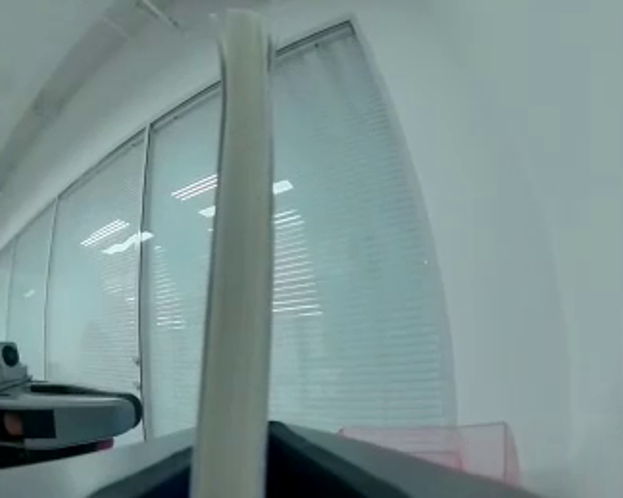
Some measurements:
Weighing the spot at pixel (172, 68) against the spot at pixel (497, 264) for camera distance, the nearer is the spot at pixel (497, 264).
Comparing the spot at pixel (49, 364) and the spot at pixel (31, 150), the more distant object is the spot at pixel (31, 150).
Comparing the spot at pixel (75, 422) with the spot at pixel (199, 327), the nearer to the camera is the spot at pixel (75, 422).
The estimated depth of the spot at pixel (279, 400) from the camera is 78.5cm.
